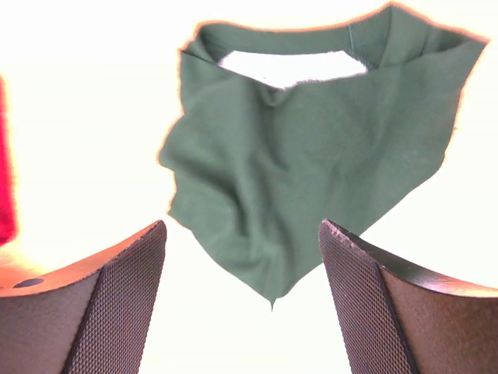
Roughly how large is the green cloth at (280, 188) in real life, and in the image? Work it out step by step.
Actual size ≈ 26.4 cm
Endpoints: (246, 283), (341, 25)
Size in the image = √((341 − 246)² + (283 − 25)²) = 275 px
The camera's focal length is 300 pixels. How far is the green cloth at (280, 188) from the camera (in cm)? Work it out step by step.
Distance from the camera = focal length × actual size ÷ size in the image = 300 × 26.4 ÷ 275 = 28.8 cm
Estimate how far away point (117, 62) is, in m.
0.349
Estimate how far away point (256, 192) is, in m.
0.306
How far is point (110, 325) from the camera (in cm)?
8.7
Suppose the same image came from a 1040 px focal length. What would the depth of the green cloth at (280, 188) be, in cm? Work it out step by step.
Distance from the camera = focal length × actual size ÷ size in the image = 1040 × 26.4 ÷ 275 = 99.8 cm
